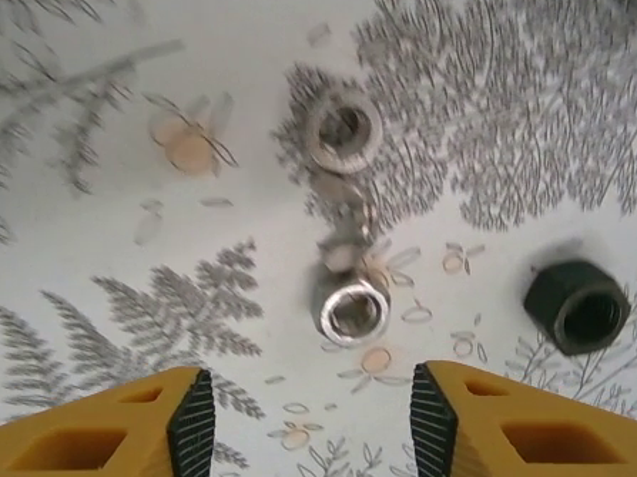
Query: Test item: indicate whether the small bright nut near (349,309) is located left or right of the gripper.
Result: right
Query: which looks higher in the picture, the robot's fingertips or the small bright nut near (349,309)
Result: the small bright nut near (349,309)
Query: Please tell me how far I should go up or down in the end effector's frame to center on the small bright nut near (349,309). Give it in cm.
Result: 2.2 down
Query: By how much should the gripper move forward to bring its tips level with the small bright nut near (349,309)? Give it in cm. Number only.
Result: 5.0
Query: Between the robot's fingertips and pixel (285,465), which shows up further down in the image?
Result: pixel (285,465)
